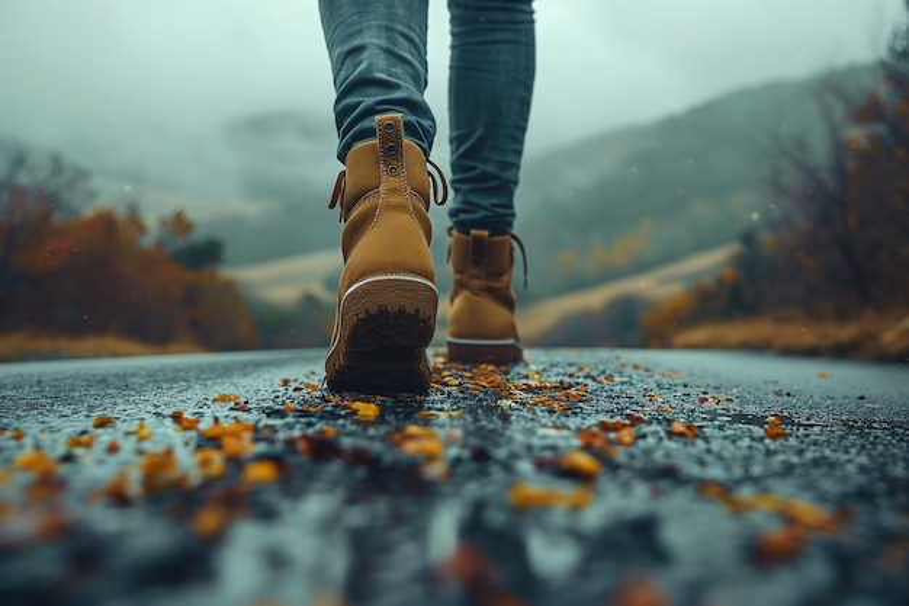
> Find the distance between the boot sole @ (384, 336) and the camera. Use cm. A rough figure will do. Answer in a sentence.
The boot sole @ (384, 336) appears at a camera distance of 65 cm.
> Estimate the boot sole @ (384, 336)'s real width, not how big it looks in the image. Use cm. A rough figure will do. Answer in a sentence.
A gripper closing on the boot sole @ (384, 336) needs an opening of about 11 cm.
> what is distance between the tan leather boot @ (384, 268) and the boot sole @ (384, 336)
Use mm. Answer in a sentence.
The segment joining the tan leather boot @ (384, 268) and the boot sole @ (384, 336) has a length of 58 mm.
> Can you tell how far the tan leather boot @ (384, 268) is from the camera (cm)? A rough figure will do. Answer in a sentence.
The tan leather boot @ (384, 268) is at a depth of 65 cm.
